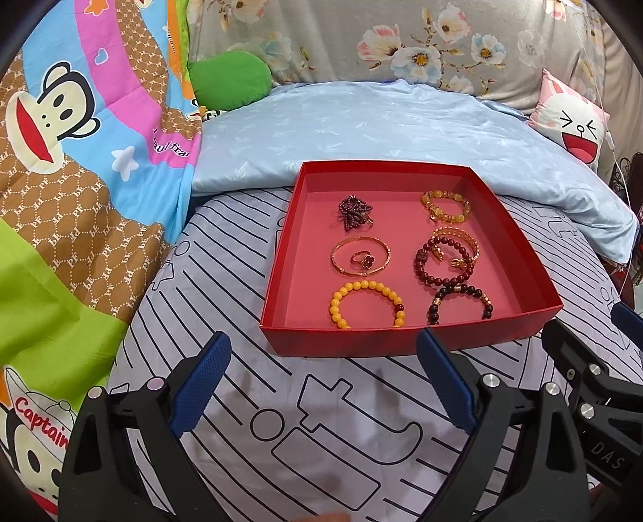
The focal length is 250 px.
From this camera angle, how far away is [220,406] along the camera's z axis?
6.14 inches

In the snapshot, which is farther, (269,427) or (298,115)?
(298,115)

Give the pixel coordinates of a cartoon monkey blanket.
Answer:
[80, 161]

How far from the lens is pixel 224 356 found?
3.87 inches

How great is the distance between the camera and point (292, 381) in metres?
0.171

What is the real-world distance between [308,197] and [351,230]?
89mm

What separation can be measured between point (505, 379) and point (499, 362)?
0.017 meters

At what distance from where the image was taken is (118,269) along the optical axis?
0.237 m

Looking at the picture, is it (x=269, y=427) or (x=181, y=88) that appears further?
(x=181, y=88)

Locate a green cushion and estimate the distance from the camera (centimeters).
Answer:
[229,78], 66.3 centimeters

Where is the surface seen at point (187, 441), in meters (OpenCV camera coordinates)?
(-0.104, 0.140, 0.132)

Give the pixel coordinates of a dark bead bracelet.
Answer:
(460,303)

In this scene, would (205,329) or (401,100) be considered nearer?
(205,329)

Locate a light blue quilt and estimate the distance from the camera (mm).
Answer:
(382, 129), 432 mm

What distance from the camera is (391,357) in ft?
0.579

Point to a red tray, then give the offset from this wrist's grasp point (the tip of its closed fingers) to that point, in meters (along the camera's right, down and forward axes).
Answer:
[519,241], offset (0.203, -0.055, 0.064)

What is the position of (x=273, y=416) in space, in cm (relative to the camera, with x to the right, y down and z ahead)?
(-3.5, 11.3, 15.1)

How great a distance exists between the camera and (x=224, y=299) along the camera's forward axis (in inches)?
8.95

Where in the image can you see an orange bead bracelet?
(366, 305)

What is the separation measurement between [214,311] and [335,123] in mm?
438

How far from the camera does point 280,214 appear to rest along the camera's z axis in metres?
0.316

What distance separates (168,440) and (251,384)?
0.460 ft

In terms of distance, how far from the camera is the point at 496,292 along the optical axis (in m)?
0.202
